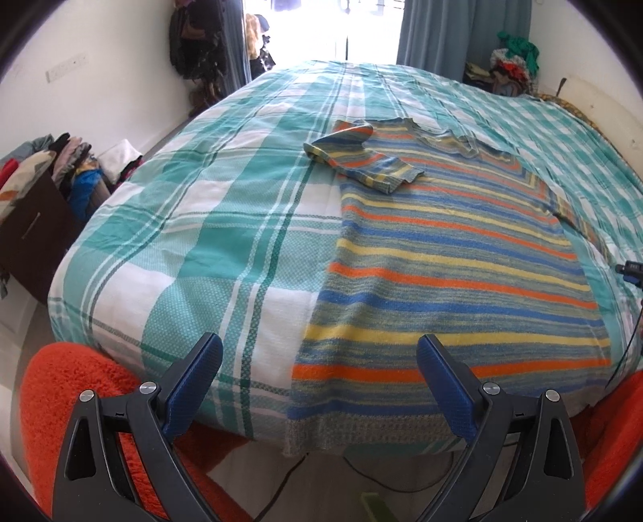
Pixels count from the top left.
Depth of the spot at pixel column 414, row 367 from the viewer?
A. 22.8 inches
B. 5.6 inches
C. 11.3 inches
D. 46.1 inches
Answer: B. 5.6 inches
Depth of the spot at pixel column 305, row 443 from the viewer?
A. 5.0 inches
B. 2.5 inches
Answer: A. 5.0 inches
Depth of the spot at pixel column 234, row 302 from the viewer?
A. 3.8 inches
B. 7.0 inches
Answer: B. 7.0 inches
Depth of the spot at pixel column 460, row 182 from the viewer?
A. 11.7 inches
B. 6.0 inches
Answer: A. 11.7 inches
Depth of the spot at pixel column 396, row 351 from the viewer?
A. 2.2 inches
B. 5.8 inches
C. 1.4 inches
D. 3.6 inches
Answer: B. 5.8 inches
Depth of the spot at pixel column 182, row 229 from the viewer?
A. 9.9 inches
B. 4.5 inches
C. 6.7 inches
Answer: A. 9.9 inches
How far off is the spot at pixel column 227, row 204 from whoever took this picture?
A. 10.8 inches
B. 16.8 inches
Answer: A. 10.8 inches
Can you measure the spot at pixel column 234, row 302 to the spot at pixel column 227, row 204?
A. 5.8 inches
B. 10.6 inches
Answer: A. 5.8 inches
